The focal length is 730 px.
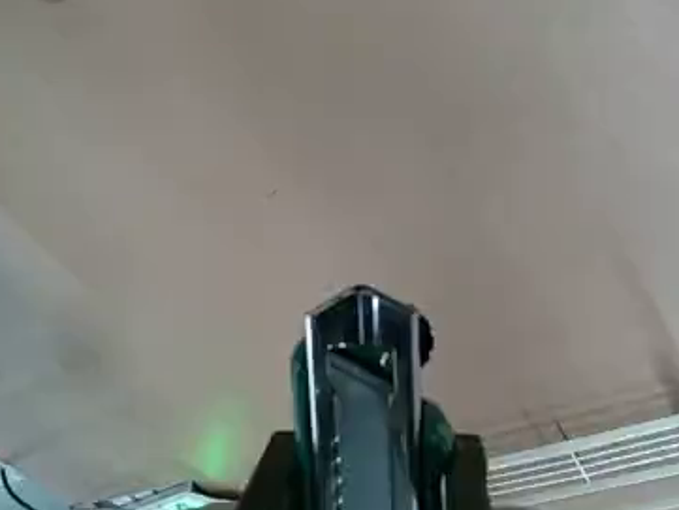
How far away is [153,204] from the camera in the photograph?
1.991ft

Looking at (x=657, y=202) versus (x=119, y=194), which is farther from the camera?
(x=119, y=194)

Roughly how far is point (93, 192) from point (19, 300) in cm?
17.1

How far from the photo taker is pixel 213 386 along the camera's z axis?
0.78 m

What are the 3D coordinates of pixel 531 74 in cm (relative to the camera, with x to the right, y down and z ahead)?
(13.1, -12.4, 48.6)

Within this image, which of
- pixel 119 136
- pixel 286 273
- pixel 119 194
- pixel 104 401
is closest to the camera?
pixel 119 136

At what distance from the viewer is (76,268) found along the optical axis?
0.67 meters

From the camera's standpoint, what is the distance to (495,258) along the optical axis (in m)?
0.61

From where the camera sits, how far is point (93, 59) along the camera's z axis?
0.52 meters

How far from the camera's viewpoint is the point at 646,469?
2.684 feet

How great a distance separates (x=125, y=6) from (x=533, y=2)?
0.867 feet

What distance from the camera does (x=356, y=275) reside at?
2.102 feet

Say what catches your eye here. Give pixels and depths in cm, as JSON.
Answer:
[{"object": "knife", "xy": [362, 469], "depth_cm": 14.3}]

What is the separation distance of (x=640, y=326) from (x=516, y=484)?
0.31m

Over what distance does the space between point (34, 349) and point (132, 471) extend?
0.780 feet

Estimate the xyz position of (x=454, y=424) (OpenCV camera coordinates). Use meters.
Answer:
(0.126, 0.184, 0.792)

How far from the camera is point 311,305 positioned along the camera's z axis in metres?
0.68

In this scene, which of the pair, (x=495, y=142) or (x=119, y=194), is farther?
(x=119, y=194)
